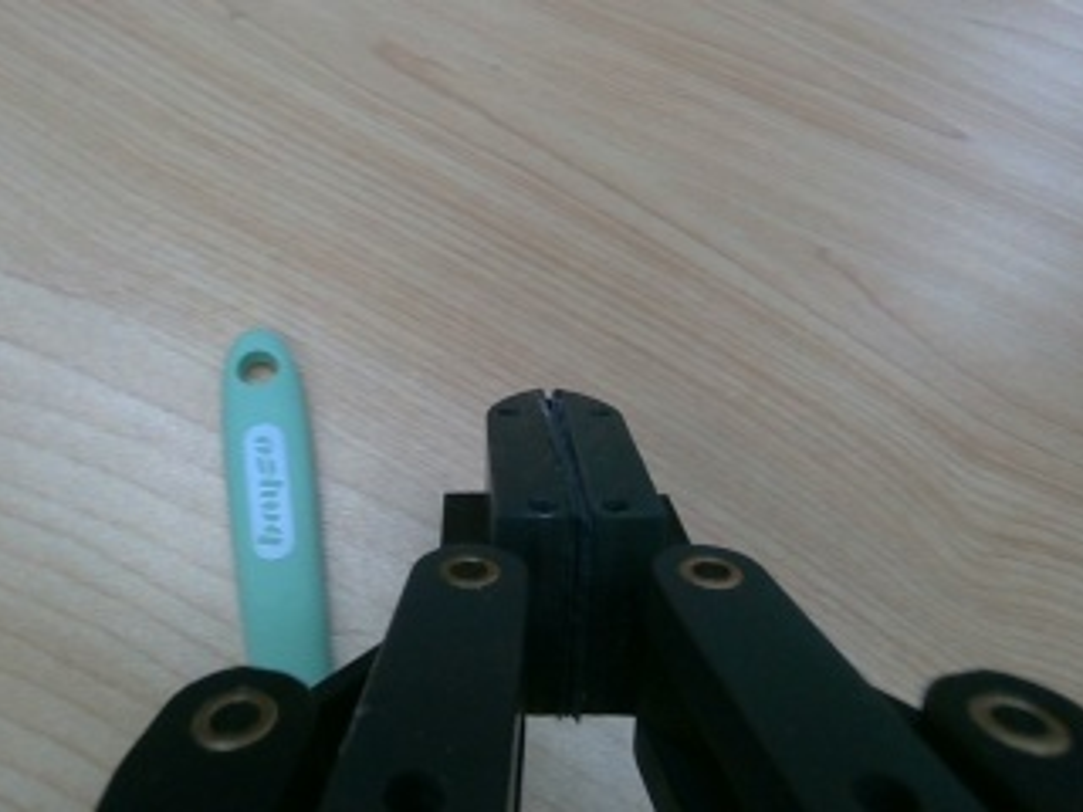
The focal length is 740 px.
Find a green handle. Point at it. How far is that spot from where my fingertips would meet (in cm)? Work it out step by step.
Where the fingertips would meet: at (544, 448), depth ≈ 11.2 cm
Green handle: at (265, 411), depth ≈ 13.6 cm
Ahead = object depth − fingertip depth = 13.6 − 11.2 = 2.4 cm
Right of the fingertips ≈ -4.9 cm
Down from the fingertips ≈ -0.5 cm
Straight-line distance = √(ahead² + right² + down²) = √(2.4² + (-4.9)² + (-0.5)²) = 5.5 cm
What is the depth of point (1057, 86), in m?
0.207
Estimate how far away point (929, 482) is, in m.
0.152
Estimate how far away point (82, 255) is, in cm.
15.1
